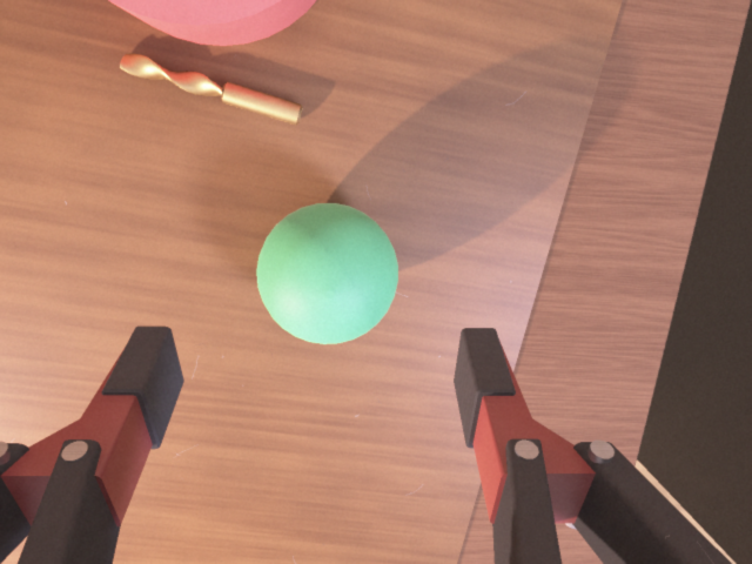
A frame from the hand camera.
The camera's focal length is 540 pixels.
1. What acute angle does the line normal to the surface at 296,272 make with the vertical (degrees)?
30 deg
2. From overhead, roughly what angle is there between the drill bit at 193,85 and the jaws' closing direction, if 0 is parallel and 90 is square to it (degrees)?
16 deg
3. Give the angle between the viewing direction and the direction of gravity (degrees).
17 deg
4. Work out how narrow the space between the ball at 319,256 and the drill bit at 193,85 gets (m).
0.035 m
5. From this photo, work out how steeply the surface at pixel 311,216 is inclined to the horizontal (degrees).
68 deg
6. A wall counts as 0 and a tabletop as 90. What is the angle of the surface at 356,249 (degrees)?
51 deg
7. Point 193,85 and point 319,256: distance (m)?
0.090 m
